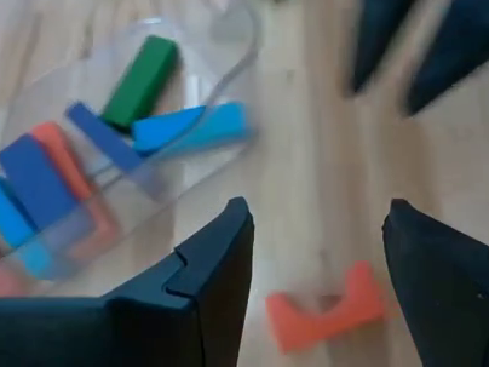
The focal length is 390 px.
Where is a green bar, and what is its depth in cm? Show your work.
Position in the image: (130, 105)
Edge pixels: (117, 128), (168, 39)
Span in the image = √((168 − 117)² + (128 − 39)²) = 103 px
Physical span ≈ 7.7 cm
Distance from the camera = focal length × physical span / span in the image = 390 × 7.7 / 103 = 29.2 cm
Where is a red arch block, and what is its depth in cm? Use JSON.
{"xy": [303, 328], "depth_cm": 20.3}
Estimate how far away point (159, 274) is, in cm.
6.5
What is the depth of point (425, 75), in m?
0.172
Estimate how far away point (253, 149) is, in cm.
27.4
